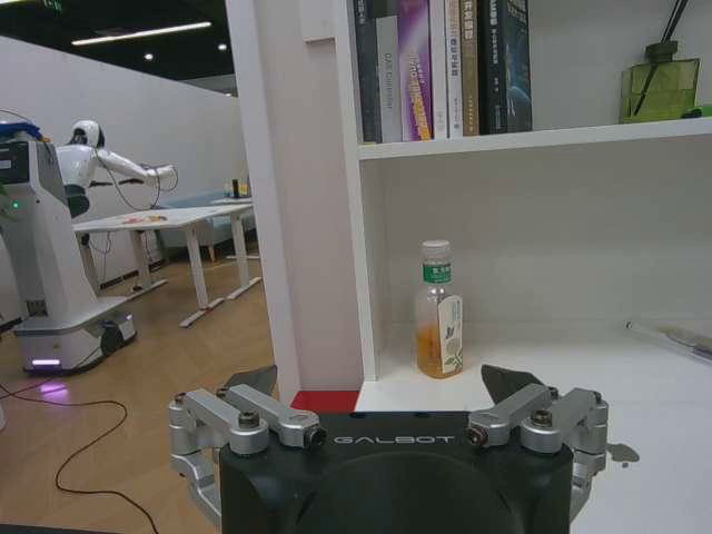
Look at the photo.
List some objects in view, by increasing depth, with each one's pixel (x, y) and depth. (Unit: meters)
book: [468, 25]; 0.534 m
white table: [660, 398]; 0.550 m
book: [454, 48]; 0.551 m
book: [414, 15]; 0.563 m
book: [438, 52]; 0.566 m
book: [506, 73]; 0.567 m
book: [365, 33]; 0.571 m
book: [386, 20]; 0.578 m
plastic bottle: [438, 315]; 0.608 m
green glass diffuser bottle: [663, 88]; 0.650 m
white robot: [66, 327]; 2.337 m
white table: [186, 219]; 3.082 m
grey sofa: [216, 230]; 5.073 m

